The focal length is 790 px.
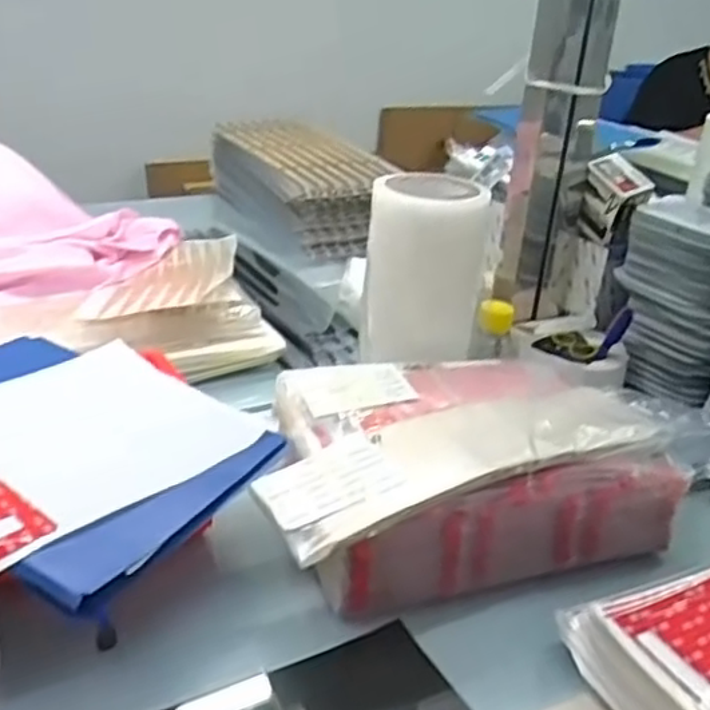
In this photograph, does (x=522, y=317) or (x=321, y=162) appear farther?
(x=321, y=162)

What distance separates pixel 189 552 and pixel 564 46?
0.658 metres

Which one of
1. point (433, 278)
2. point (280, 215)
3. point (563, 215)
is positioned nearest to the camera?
point (433, 278)

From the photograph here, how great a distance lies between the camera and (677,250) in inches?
33.81

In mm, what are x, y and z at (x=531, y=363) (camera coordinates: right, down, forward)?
(185, 8, 830)

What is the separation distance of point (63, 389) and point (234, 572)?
8.83 inches

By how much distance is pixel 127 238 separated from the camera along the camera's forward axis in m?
1.214

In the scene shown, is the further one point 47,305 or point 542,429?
point 47,305

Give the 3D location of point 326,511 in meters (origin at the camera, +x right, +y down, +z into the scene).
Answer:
(-0.020, 0.113, 0.572)

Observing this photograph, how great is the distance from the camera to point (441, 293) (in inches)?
33.25

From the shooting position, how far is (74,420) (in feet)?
2.226

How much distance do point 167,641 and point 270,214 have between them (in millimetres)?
818

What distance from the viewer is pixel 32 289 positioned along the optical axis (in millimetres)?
1074

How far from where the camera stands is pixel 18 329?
0.862 metres

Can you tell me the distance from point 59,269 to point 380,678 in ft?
2.416

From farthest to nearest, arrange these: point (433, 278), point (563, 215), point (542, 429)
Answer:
point (563, 215), point (433, 278), point (542, 429)

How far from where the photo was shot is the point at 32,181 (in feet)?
3.665

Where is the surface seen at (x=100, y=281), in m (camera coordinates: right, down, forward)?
(-0.359, -0.104, 1.105)

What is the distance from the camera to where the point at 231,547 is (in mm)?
680

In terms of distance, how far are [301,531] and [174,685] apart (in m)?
0.199

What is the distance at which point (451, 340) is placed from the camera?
87.1cm

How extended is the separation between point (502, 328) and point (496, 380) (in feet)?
0.496
